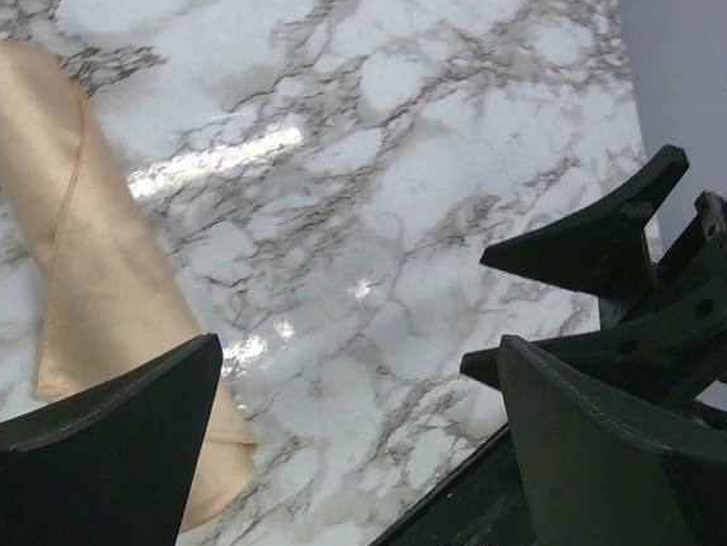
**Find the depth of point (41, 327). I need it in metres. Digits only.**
0.269

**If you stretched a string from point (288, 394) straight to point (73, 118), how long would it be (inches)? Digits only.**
8.3

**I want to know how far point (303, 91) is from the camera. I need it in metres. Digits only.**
0.357

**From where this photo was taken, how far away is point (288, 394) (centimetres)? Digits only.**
35.1

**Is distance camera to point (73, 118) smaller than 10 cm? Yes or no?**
No.

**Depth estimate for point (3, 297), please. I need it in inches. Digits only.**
10.2

